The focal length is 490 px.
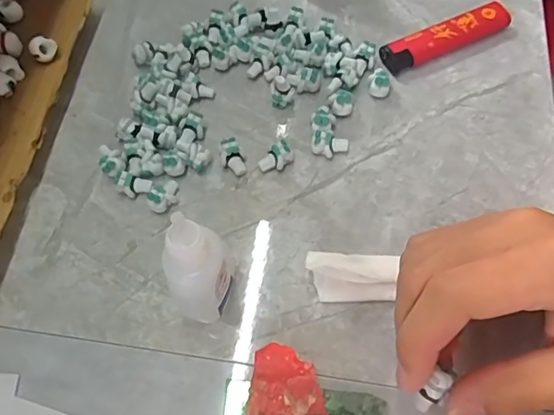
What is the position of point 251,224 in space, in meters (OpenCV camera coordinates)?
(-0.013, 0.009, 0.250)

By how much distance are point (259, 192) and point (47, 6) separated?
190mm

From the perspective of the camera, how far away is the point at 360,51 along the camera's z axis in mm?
288

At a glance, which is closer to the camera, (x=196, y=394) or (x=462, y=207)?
(x=196, y=394)

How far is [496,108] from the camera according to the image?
0.280 metres

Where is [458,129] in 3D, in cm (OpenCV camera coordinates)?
(9.9, -4.2, 27.3)

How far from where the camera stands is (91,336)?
0.225 m

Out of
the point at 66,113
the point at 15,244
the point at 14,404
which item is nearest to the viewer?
the point at 14,404

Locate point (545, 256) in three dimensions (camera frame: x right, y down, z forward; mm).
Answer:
(88, 16, 164)

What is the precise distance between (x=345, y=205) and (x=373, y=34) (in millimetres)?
122

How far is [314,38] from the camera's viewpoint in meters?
0.295

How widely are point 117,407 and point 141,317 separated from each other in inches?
1.61

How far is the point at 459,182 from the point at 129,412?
0.639ft

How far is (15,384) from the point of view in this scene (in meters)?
0.214

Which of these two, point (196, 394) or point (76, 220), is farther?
point (76, 220)

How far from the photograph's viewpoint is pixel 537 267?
6.36 inches

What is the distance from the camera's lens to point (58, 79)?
282mm

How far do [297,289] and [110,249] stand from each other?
97 millimetres

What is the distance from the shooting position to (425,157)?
10.43 inches

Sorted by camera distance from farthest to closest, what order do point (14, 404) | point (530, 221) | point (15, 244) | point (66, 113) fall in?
1. point (66, 113)
2. point (15, 244)
3. point (14, 404)
4. point (530, 221)

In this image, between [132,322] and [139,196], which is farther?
[139,196]

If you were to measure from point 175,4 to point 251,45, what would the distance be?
71 mm

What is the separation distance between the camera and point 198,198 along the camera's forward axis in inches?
10.14
